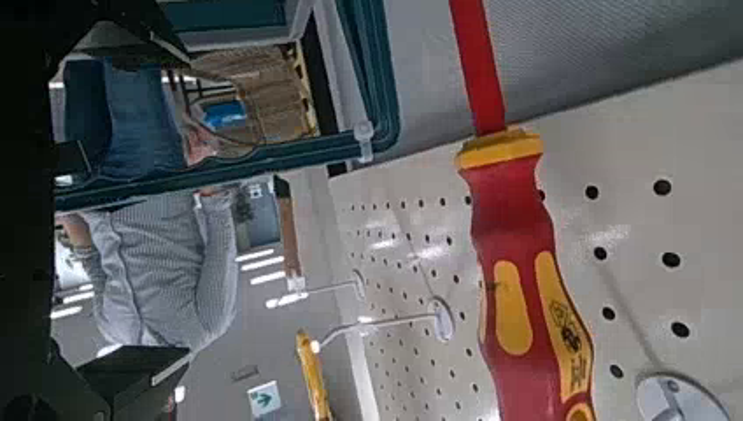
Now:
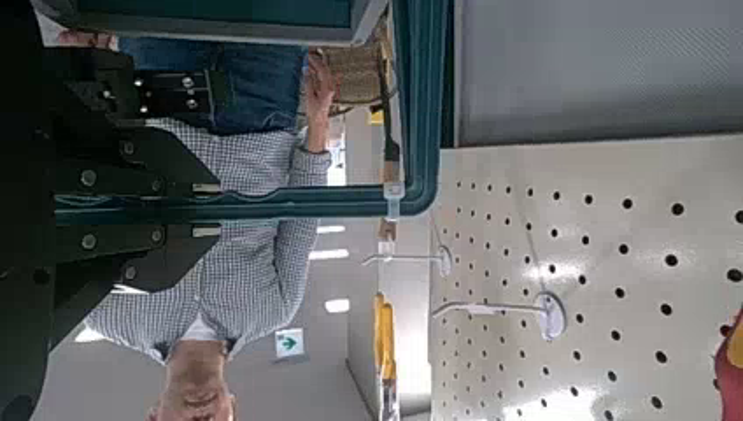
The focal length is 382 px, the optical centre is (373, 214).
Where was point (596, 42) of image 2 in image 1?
[426, 59]
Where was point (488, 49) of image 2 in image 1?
[354, 77]
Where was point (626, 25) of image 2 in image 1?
[442, 41]
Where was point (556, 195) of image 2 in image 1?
[420, 203]
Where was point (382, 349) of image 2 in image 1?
[311, 387]
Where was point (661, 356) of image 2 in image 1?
hidden
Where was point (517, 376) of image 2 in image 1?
[434, 384]
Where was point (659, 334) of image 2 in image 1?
hidden
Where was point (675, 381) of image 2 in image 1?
hidden
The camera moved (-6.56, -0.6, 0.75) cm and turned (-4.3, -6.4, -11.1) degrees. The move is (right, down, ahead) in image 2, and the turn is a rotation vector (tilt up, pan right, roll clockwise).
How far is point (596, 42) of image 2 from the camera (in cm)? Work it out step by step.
In image 1: (426, 59)
Lens distortion: small
Without the rotation = (426, 59) rotated by (4.3, 6.4, 11.1) degrees = (507, 38)
Parallax in x = 507 − 596 = -89 px
Pixels from centre = 507 − 373 = 134 px
Depth = (focal length × move right − pixels from centre × move ahead) / parallax = (382 × (-6.56) − 134 × 0.75) / (-89) = (-2505.92 − 100.5) / (-89) = -2606.42 / (-89) = 29.3 cm
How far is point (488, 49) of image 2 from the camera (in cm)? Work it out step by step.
In image 1: (354, 77)
Lens distortion: small
Without the rotation = (354, 77) rotated by (4.3, 6.4, 11.1) degrees = (427, 46)
Parallax in x = 427 − 488 = -61 px
Pixels from centre = 427 − 373 = 54 px
Depth = (focal length × move right − pixels from centre × move ahead) / parallax = (382 × (-6.56) − 54 × 0.75) / (-61) = (-2505.92 − 40.5) / (-61) = -2546.42 / (-61) = 41.7 cm
